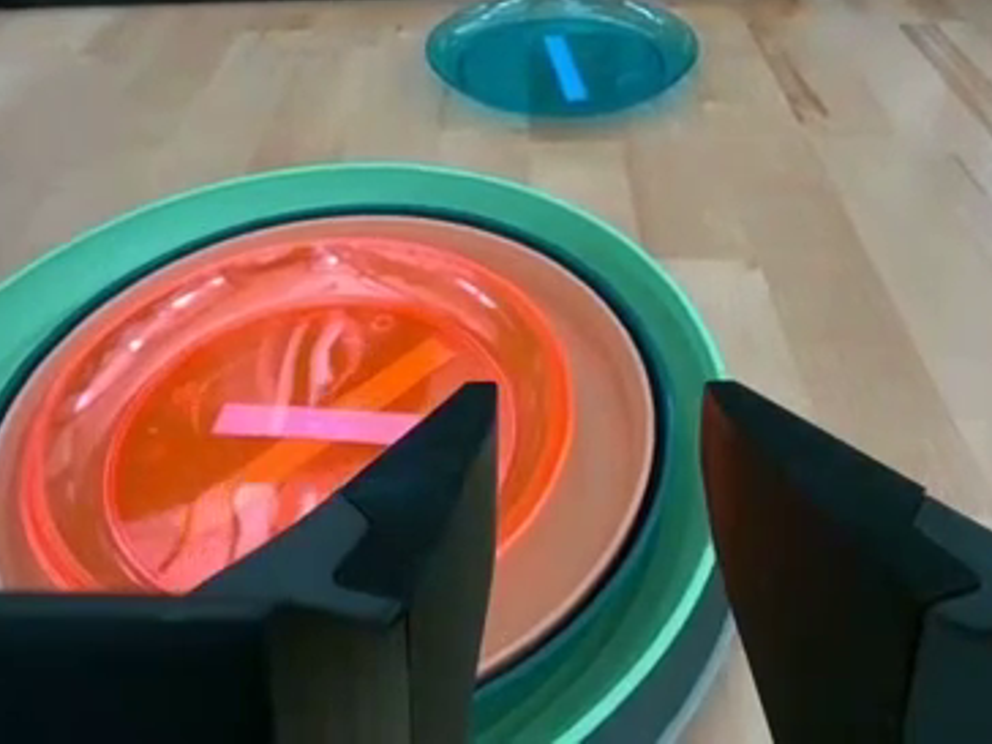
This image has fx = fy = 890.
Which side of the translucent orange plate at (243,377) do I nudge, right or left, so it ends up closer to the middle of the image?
Left.
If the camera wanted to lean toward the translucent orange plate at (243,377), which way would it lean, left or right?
Left.
